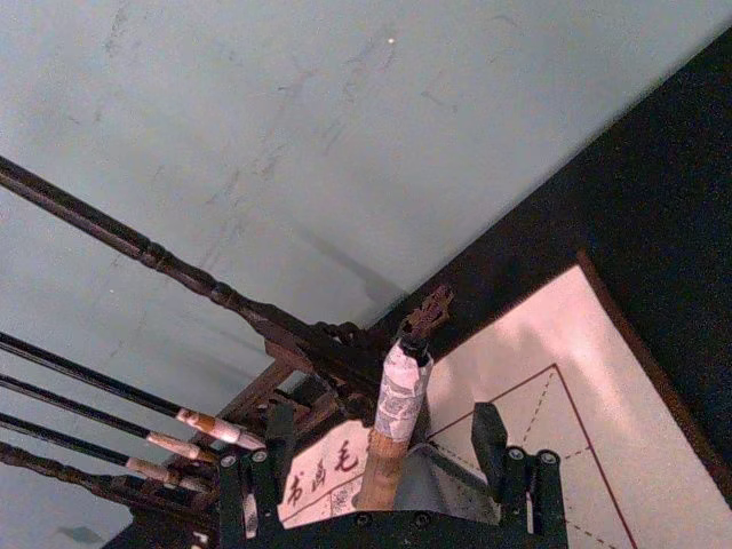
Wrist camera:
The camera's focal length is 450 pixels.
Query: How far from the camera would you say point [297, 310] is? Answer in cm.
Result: Close to 43.2 cm.
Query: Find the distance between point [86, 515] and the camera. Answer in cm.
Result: Somewhere near 70.9 cm.
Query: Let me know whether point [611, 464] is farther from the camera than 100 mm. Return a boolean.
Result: true
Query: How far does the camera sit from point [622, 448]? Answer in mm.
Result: 202 mm.
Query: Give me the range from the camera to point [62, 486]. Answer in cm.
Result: Somewhere near 64.6 cm.
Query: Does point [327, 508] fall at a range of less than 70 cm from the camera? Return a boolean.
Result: true
